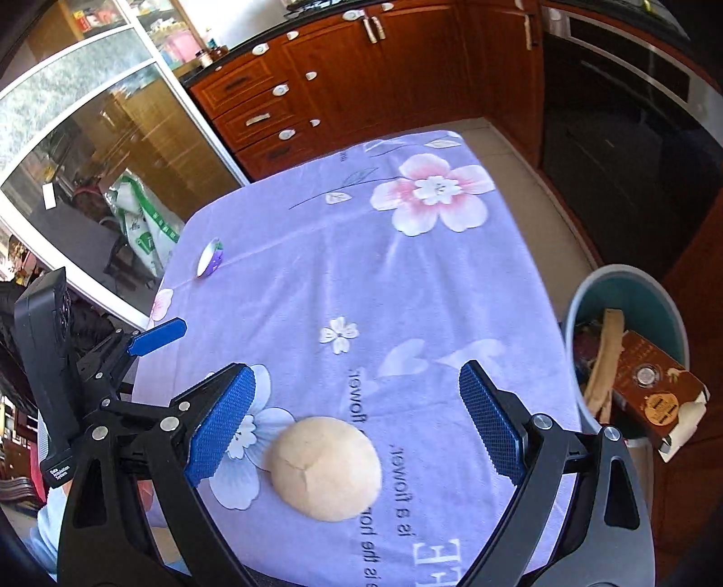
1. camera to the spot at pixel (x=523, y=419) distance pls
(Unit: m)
Roughly 0.070m from the viewpoint.
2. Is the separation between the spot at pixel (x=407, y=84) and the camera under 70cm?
No.
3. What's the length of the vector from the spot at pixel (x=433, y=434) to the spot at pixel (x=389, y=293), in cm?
About 14.4cm, straight-line.
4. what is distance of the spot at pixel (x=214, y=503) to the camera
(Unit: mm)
Approximately 211mm.
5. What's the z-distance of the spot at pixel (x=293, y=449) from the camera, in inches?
Its depth is about 7.7in.
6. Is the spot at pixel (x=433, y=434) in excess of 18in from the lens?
No.
